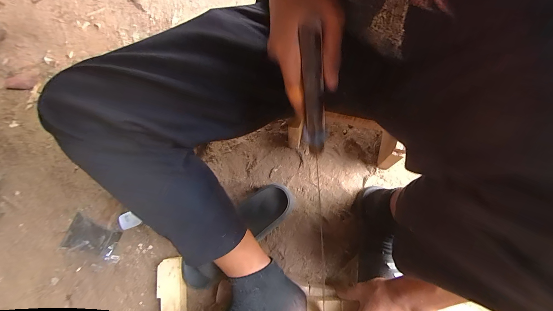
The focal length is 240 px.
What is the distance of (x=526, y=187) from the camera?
23.7 cm

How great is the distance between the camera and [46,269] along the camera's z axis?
0.49 m

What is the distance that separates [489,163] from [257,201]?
1.222ft

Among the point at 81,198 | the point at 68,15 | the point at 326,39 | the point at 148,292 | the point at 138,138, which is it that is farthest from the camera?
the point at 68,15

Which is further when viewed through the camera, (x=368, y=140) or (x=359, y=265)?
(x=368, y=140)

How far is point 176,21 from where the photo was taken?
0.74m

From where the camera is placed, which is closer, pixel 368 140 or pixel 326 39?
pixel 326 39

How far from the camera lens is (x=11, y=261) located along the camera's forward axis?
19.05 inches

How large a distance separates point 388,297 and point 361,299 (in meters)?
0.05

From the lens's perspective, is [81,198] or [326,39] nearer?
[326,39]

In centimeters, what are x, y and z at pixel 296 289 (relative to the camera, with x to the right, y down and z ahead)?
(3.4, 22.2, 39.3)

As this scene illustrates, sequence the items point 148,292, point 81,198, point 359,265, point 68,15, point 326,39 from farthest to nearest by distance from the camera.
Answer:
point 68,15
point 81,198
point 148,292
point 359,265
point 326,39

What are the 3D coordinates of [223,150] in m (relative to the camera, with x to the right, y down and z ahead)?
(-0.128, -0.013, 0.571)

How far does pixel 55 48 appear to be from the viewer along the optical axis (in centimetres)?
71.6

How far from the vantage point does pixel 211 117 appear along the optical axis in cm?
35.7

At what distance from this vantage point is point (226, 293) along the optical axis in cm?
44.7

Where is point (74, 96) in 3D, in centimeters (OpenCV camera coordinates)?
(-23.6, -6.9, 27.6)

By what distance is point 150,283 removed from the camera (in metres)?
0.50

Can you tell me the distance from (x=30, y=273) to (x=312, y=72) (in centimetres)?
67.8

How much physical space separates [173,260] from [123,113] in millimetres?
324

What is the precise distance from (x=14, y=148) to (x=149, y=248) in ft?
1.47

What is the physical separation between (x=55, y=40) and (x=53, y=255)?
650 millimetres

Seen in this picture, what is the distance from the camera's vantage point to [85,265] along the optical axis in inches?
19.72
